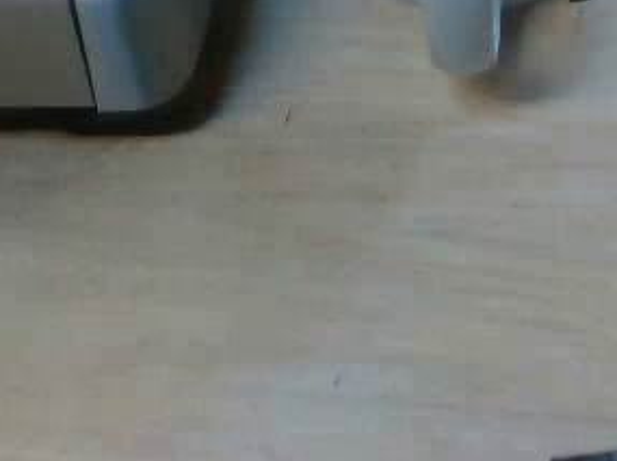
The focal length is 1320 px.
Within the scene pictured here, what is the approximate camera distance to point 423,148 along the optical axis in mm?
346

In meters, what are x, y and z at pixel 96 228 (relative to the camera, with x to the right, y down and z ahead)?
(-0.057, -0.001, 0.350)

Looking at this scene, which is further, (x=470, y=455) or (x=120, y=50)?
(x=120, y=50)

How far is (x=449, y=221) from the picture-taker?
1.090 feet

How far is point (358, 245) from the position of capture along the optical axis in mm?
333

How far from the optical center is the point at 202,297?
33.2cm

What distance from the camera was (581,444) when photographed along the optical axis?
0.964 ft

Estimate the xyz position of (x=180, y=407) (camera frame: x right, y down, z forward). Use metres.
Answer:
(-0.031, 0.043, 0.316)

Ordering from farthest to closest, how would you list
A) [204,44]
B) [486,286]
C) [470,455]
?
[204,44] → [486,286] → [470,455]

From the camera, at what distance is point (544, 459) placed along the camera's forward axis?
0.294m

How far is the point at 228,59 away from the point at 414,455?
0.134 m

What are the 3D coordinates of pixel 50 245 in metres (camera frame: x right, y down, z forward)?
(-0.069, 0.004, 0.350)

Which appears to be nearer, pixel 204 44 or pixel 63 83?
pixel 63 83

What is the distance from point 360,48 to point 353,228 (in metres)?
0.059

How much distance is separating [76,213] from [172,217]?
0.027 meters

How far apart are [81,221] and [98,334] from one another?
0.037 m

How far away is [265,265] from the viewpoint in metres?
0.335

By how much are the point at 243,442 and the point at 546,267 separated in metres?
0.083

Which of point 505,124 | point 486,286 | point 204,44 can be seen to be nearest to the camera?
point 486,286

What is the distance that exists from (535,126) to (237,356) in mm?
96

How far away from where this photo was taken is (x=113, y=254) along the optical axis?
345 mm

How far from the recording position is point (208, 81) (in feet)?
1.221

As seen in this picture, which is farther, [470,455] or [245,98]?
[245,98]
